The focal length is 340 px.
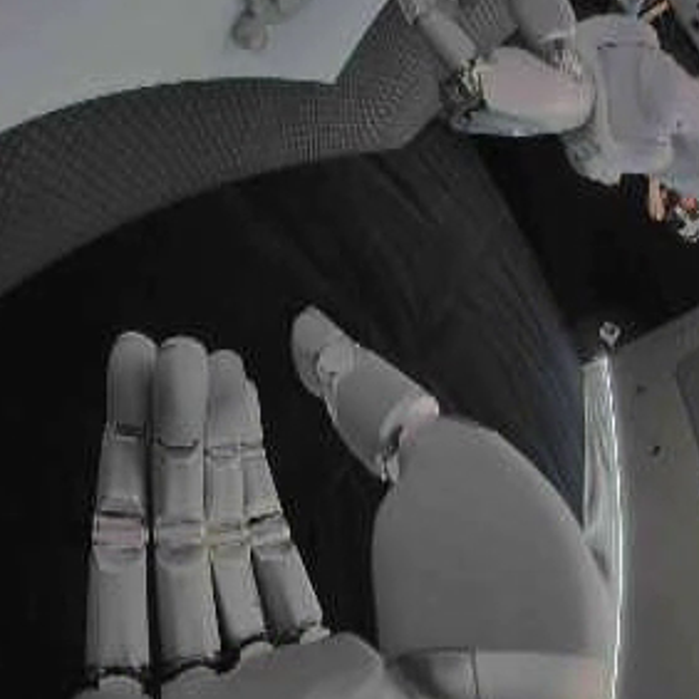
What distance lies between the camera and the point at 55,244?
19.4 cm

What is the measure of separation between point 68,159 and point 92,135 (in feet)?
0.07

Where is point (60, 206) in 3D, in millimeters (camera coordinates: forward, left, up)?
(178, 199, 94)

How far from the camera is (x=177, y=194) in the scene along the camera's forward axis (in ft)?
0.96

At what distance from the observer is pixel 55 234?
188mm

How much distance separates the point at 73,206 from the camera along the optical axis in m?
0.19

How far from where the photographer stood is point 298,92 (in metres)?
0.32

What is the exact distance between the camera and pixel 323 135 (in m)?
0.44

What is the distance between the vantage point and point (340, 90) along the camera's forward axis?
0.38 metres

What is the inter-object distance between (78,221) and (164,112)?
9.3 centimetres

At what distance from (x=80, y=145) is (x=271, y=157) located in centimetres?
24.9

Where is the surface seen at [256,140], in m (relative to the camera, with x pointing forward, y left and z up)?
(0.333, 0.095, 0.185)

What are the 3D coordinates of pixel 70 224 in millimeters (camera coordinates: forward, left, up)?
(196, 206, 89)

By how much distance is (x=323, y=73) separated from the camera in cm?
31.6

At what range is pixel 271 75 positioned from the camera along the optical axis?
0.26 meters
